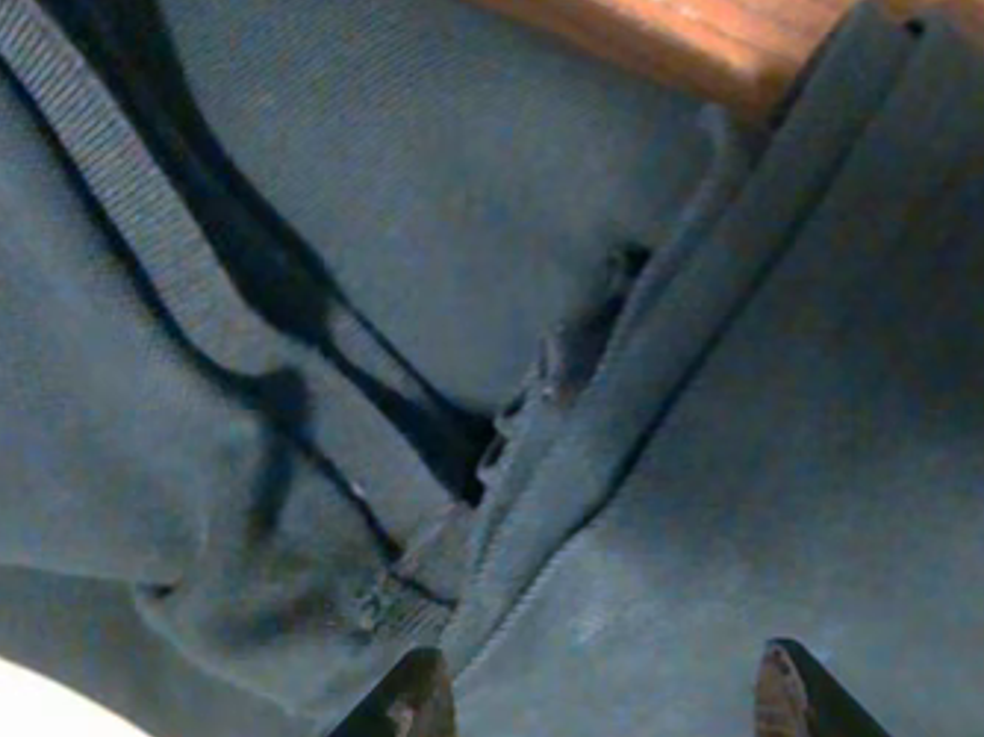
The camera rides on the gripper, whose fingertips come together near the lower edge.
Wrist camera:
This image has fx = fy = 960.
Relative to the gripper, where exactly is the fabric located at (237, 305): left/right, above/below, ahead/behind in cm? Just the number. Positive means right and down and forward.
(-5, -2, +6)
